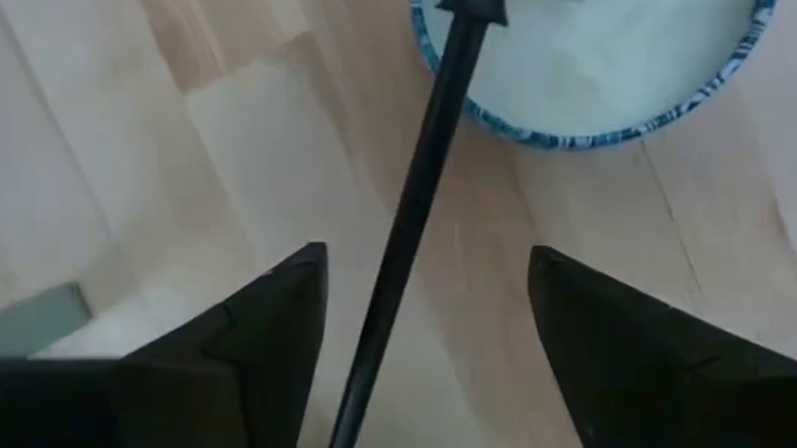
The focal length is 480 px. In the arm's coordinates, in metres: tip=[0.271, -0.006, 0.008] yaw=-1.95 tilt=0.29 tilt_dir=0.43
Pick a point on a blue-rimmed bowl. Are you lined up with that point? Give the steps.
Blue-rimmed bowl: at (607, 136)
Where the gripper would land: (440, 242)
Offset right in the image ~ 0.030 m
Offset up in the image ~ 0.030 m
Image right, in the arm's axes = (cos(yaw), sin(yaw)) = (cos(-1.95), sin(-1.95)) = (-0.370, -0.929)
Image up, in the arm's axes = (-sin(yaw), cos(yaw)) = (0.929, -0.370)
Move = offset right * image right + offset up * image up = 0.030 * (-0.370, -0.929) + 0.030 * (0.929, -0.370) = (0.017, -0.039) m
Target = tip + move = (0.271, -0.006) + (0.017, -0.039) = (0.288, -0.045) m
Length of the move = sqrt(0.017**2 + (-0.039)**2) = 0.043 m
Lined up (within 0.02 m)? 0.043 >= 0.02, so no
